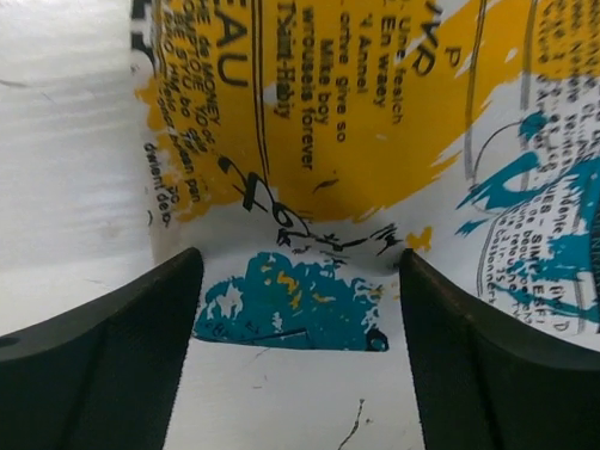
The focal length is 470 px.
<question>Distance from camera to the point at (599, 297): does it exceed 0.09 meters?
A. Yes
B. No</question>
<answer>A.</answer>
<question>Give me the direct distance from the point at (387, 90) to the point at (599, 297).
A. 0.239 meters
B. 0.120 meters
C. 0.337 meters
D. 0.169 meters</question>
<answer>B.</answer>
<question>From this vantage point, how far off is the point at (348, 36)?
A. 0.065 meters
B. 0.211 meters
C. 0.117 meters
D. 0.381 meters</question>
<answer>C.</answer>
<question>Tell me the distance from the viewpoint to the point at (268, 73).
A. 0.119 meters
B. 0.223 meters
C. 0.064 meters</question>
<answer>A.</answer>
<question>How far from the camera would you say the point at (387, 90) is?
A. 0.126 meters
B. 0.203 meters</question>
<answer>A.</answer>
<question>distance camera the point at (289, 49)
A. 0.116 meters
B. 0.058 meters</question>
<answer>A.</answer>
